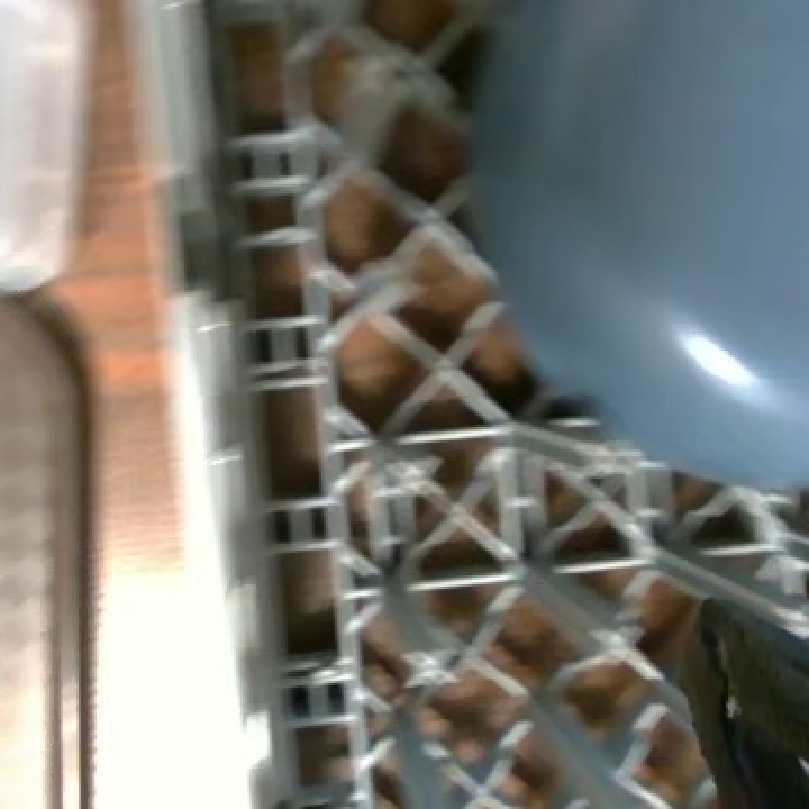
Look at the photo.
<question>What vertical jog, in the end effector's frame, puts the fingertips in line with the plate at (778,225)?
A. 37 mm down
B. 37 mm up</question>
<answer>B</answer>
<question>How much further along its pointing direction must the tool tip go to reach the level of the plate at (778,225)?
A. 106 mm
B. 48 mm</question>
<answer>A</answer>
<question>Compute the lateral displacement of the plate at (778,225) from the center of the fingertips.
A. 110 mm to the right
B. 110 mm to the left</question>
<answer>A</answer>
